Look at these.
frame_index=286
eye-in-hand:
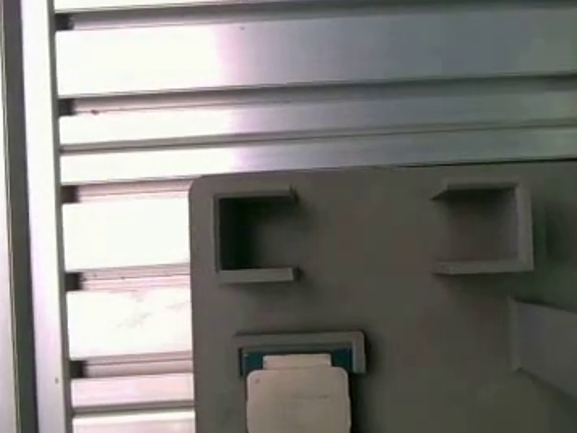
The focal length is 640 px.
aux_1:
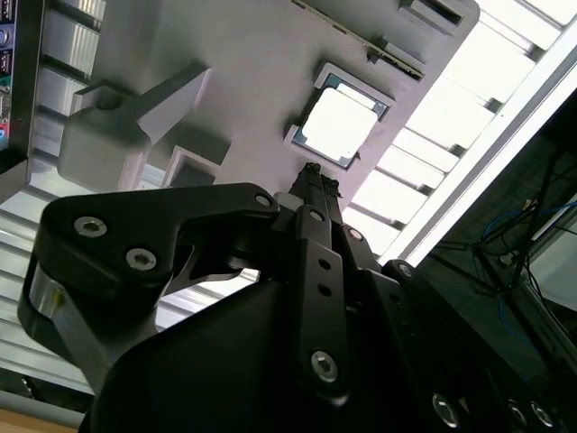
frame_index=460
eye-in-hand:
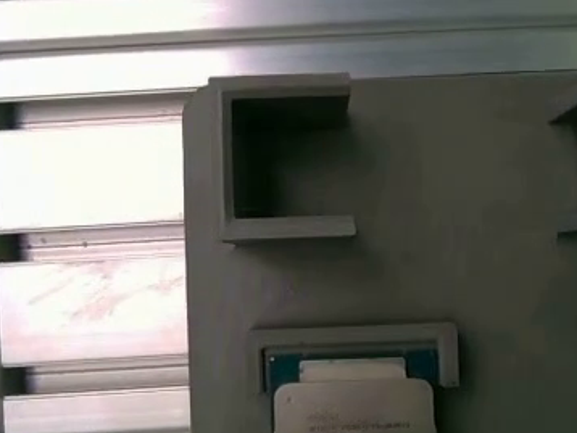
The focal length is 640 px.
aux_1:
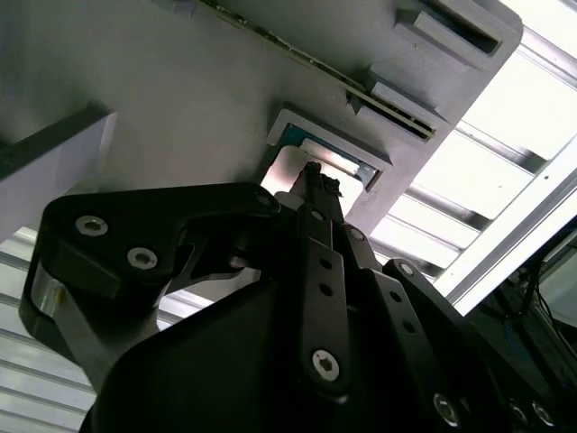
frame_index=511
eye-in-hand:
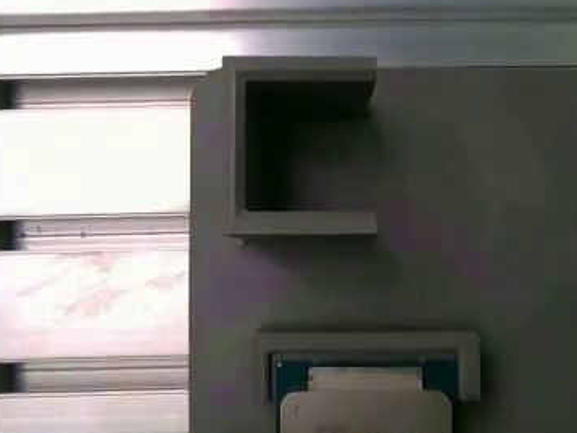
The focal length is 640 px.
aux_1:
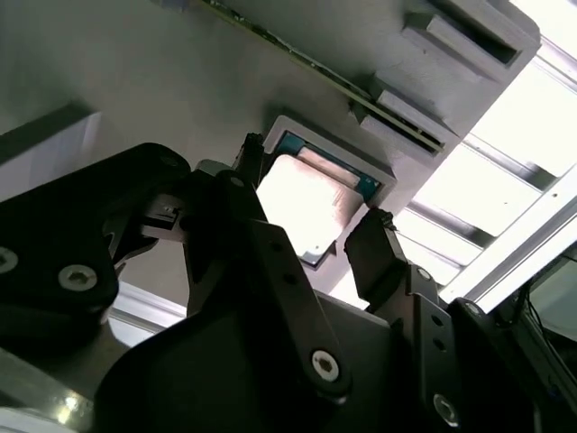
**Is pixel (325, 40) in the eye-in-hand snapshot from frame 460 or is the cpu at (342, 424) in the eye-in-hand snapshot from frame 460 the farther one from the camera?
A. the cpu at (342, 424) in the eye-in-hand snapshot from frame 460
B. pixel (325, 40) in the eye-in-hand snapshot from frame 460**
B. pixel (325, 40) in the eye-in-hand snapshot from frame 460

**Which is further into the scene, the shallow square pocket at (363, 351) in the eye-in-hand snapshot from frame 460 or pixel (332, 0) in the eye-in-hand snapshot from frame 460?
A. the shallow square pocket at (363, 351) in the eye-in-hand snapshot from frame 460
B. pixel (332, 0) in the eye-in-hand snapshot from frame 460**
B. pixel (332, 0) in the eye-in-hand snapshot from frame 460

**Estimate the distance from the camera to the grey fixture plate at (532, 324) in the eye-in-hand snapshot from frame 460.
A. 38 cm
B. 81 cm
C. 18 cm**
C. 18 cm

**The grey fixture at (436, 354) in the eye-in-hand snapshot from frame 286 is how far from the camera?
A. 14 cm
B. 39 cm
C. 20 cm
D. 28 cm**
D. 28 cm

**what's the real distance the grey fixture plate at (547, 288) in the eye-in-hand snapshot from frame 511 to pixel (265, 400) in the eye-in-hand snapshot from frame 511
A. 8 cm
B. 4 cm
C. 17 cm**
A. 8 cm

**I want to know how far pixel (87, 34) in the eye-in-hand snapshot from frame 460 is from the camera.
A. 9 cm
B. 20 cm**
B. 20 cm

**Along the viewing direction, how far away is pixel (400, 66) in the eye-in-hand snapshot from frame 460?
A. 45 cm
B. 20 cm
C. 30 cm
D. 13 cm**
B. 20 cm

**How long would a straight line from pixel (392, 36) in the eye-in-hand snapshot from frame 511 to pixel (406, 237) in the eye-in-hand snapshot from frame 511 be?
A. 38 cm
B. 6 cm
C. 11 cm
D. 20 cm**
B. 6 cm

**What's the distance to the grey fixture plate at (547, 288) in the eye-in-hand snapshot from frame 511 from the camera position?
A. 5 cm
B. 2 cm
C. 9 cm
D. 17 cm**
D. 17 cm

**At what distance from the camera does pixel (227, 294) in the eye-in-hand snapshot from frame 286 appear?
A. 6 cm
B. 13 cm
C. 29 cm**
C. 29 cm

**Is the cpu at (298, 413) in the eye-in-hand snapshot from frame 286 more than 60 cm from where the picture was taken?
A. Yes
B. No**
B. No

